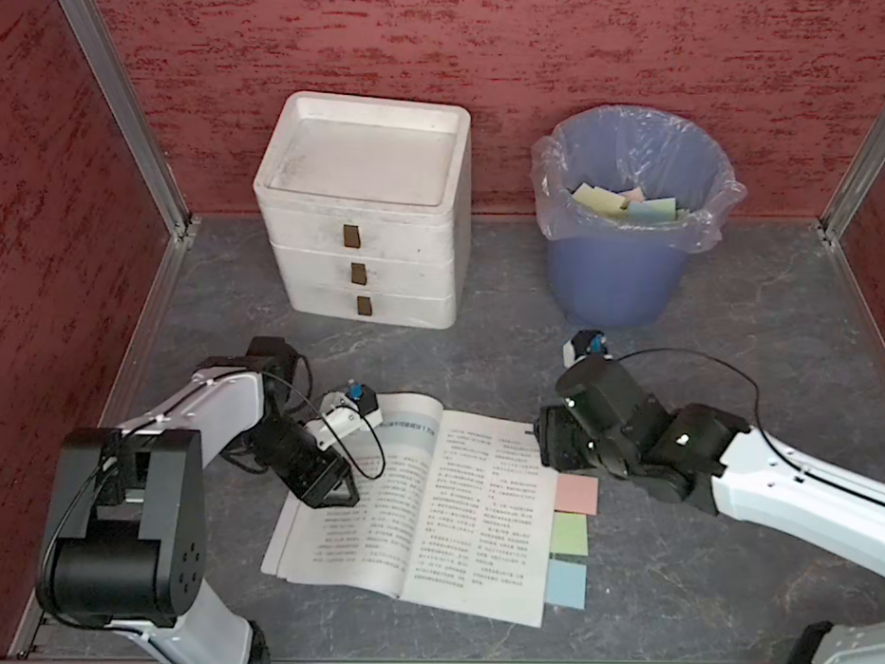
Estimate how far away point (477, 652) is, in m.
0.795
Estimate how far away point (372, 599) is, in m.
0.821
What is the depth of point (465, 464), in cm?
93.2
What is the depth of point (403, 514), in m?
0.860
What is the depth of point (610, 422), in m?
0.627
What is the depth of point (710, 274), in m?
1.163
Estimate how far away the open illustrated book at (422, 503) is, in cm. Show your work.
Endpoints: (402, 600), (441, 406)
Real size ~ 25.4 cm
Size in pixels = sqrt((441 - 402)**2 + (600 - 406)**2) = 198 px
Focal length ~ 690 px
Distance from the camera = focal length * real size / size in pixels = 690 * 25.4 / 198 = 88.5 cm
